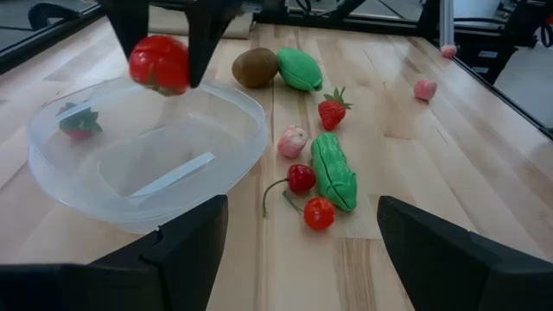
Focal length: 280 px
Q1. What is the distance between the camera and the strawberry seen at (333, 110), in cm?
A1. About 30.5 cm

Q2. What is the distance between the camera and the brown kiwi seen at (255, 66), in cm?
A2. About 35.7 cm

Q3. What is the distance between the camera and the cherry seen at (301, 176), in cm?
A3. About 23.6 cm

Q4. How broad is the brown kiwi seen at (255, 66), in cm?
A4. About 6.1 cm

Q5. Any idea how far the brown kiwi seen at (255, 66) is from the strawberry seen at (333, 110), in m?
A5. About 0.121 m

